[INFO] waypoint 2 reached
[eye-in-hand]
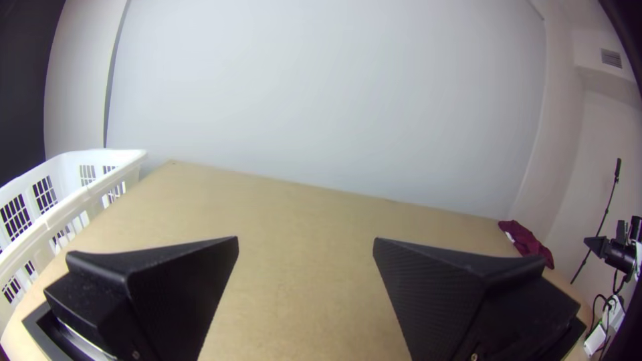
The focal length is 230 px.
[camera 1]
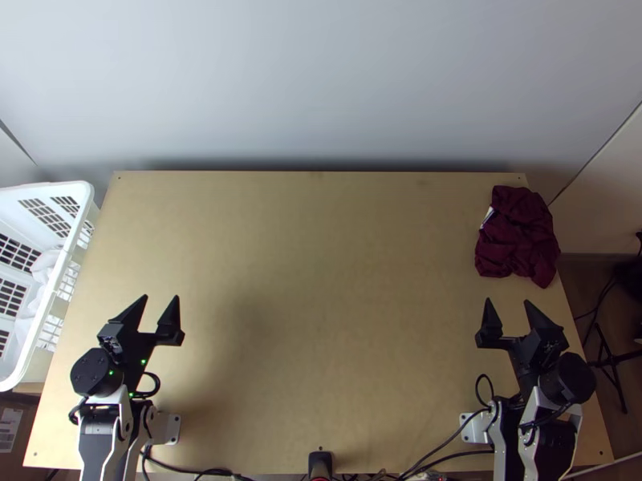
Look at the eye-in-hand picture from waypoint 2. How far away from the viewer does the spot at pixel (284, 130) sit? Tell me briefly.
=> Around 64.0 centimetres.
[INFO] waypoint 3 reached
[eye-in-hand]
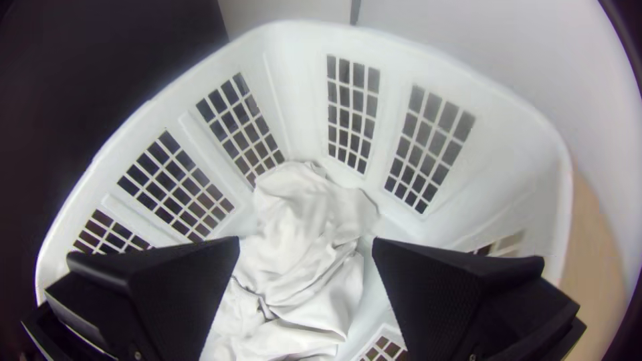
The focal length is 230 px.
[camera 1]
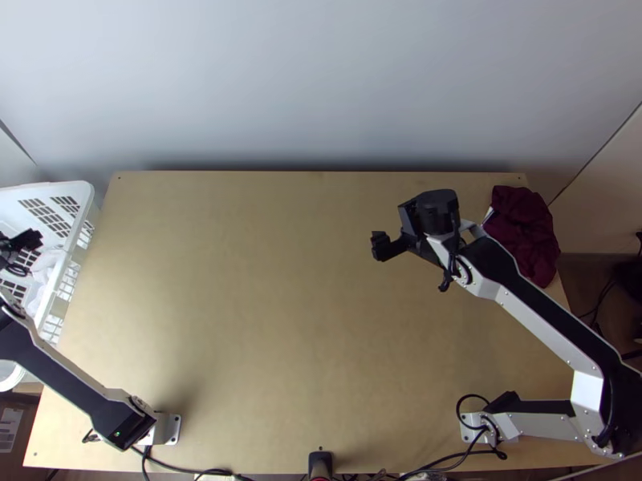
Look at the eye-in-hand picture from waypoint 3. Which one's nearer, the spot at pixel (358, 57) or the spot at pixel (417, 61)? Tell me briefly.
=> Closer: the spot at pixel (417, 61)
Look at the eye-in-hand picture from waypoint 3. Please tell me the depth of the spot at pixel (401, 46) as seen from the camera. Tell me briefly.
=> Roughly 19.5 centimetres.
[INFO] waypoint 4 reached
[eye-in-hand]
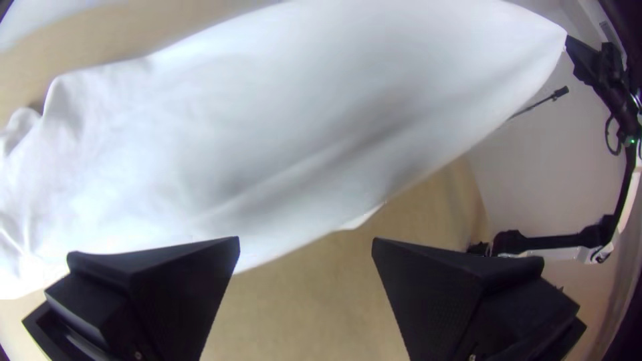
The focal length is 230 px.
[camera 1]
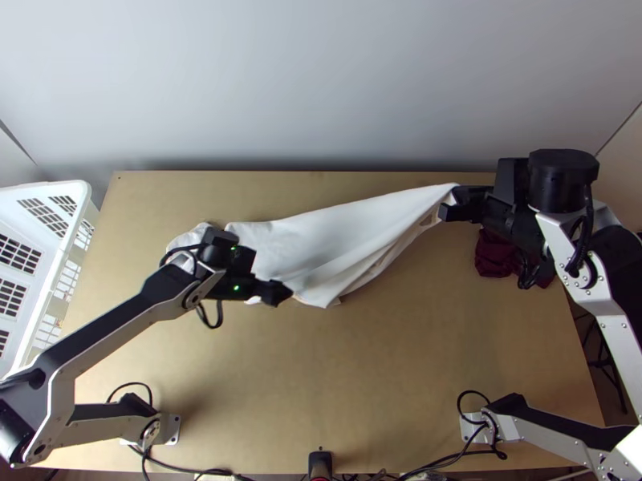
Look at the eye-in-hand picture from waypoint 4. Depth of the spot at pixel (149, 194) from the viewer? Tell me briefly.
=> The camera is 16.4 centimetres from the spot at pixel (149, 194).
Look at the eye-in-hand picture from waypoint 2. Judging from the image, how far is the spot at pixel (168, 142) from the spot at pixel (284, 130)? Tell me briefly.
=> 36.7 centimetres or so.
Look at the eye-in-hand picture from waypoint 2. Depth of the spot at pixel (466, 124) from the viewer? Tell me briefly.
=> The spot at pixel (466, 124) sits about 66.5 centimetres away.
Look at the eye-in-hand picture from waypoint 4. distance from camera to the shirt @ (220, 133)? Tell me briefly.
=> I'd estimate 21.2 centimetres.
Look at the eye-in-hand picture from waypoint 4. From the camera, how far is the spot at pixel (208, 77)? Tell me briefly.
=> Around 21.4 centimetres.
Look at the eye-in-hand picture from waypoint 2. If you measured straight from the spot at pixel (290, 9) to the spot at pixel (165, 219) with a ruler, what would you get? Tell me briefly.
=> Straight line: 61.4 centimetres.
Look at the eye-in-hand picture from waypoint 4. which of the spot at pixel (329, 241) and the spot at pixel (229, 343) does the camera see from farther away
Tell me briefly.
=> That's the spot at pixel (329, 241).
